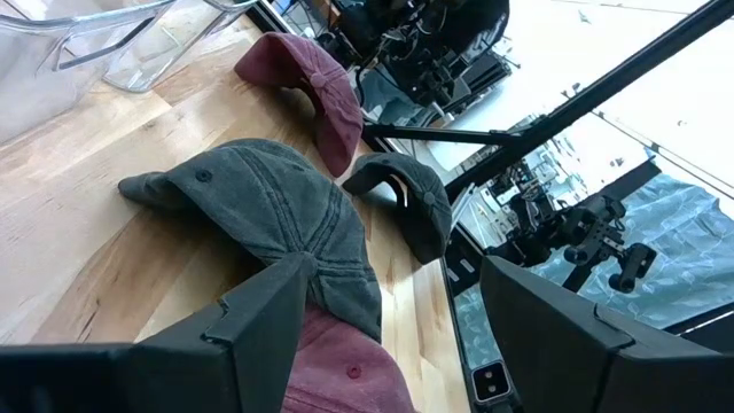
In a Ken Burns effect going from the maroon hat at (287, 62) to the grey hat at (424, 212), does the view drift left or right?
Right.
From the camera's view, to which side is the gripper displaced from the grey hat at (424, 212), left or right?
Left.
